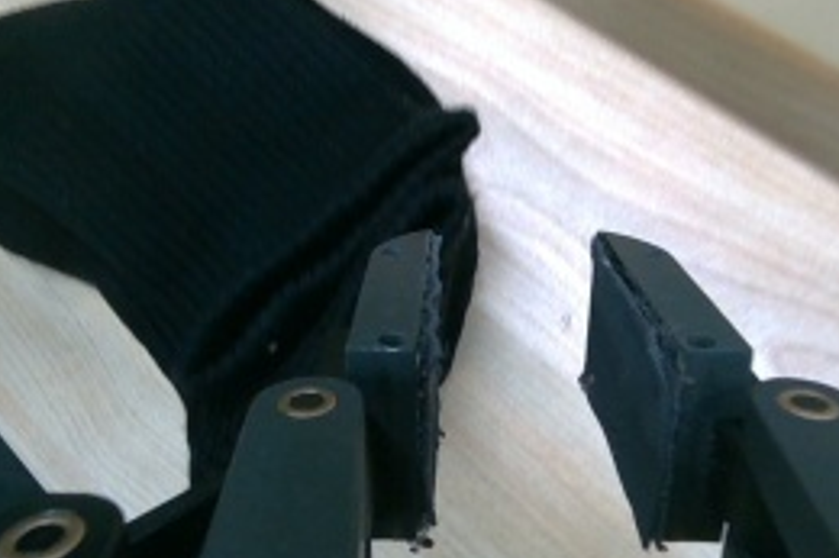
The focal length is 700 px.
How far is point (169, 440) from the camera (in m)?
0.166
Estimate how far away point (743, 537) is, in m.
0.072
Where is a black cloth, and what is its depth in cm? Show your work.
Position in the image: (195, 140)
Endpoints: (95, 285), (373, 44)
Size in pixels = sqrt((373 - 95)^2 + (285 - 44)^2) = 368 px
Real size: about 8.9 cm
Depth = focal length * real size / size in pixels = 700 * 8.9 / 368 = 16.9 cm
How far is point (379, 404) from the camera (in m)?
0.068
